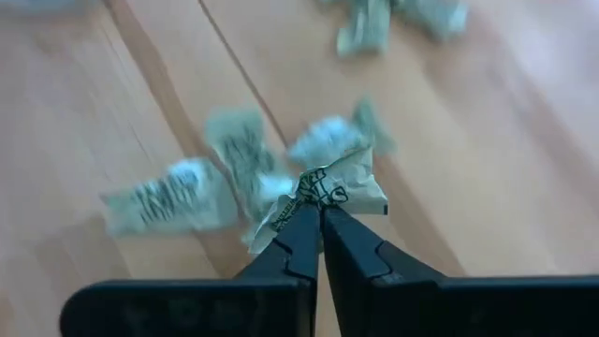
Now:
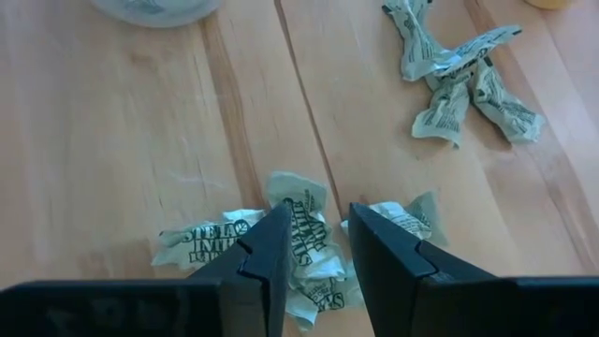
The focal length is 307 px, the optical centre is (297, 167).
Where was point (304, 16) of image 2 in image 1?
out of view
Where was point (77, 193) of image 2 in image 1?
[17, 185]
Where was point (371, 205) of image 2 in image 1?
[311, 126]
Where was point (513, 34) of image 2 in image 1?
out of view
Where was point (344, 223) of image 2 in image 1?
[289, 152]
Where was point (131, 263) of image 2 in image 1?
[88, 237]
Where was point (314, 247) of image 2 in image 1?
[260, 176]
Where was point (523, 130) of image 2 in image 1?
[448, 24]
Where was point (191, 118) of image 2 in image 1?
[116, 89]
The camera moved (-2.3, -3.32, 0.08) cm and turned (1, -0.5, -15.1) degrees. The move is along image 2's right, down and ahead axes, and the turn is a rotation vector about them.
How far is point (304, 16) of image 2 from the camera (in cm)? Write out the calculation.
Match in image 1: out of view, so can't triangulate
Depth by eye ≈ 17.2 cm
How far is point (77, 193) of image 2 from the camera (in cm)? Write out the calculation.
Match in image 1: (17, 185)
Lens distortion: small
Without the rotation = (17, 185) rotated by (-1, 0.5, 15.1) degrees = (26, 118)
Parallax in y = 118 - 193 = -75 px
Pixels from centre = 118 - 167 = -49 px
Depth = (focal length * move down - pixels from centre * move ahead) / parallax = (307 * (-3.32) - (-49) * 0.08) / (-75) = (-1019.24 - (-3.92)) / (-75) = -1015.32 / (-75) = 13.5 cm
